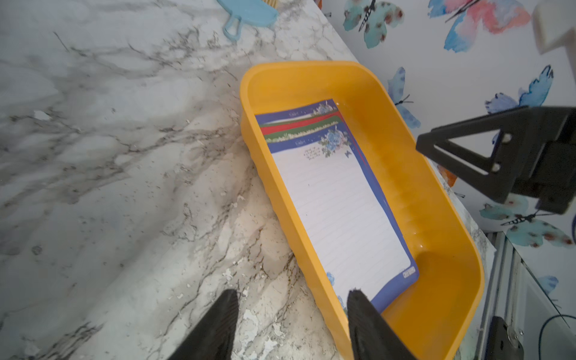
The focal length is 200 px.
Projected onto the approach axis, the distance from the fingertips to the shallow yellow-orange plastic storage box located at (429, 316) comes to 9.0 centimeters.
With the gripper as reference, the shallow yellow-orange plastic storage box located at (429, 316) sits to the right.
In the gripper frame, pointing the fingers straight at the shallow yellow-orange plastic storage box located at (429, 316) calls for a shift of 17.1 centimeters right and 16.1 centimeters down.
